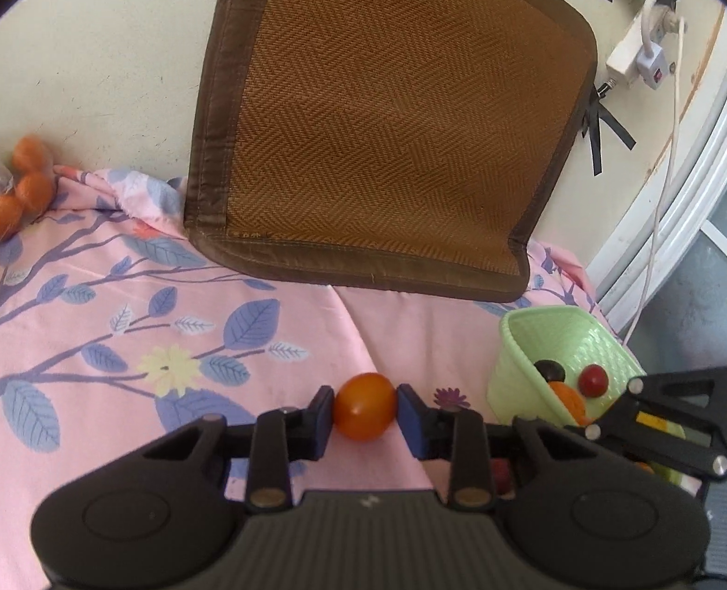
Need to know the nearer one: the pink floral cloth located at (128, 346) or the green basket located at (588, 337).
the pink floral cloth
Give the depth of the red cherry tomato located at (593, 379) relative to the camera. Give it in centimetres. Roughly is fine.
approximately 24 cm
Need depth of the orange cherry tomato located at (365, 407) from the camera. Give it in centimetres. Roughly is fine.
approximately 14 cm
